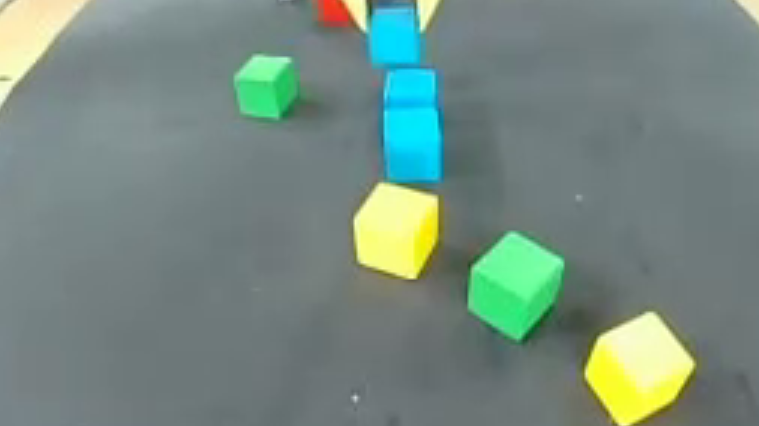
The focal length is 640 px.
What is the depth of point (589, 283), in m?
0.302
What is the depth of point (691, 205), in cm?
33.6
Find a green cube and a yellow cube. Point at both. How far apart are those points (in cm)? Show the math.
Green cube: at (520, 274), depth ~ 26.7 cm
Yellow cube: at (394, 229), depth ~ 28.8 cm
Offset across the image ~ 5.8 cm
Depth offset = 28.8 - 26.7 = 2.1 cm
Straight-line distance = sqrt(offset across the image**2 + depth offset**2) = sqrt(5.8**2 + 2.1**2) = 6.2 cm
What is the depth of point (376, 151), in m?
0.373
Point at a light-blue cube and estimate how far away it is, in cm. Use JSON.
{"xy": [415, 136], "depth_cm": 33.4}
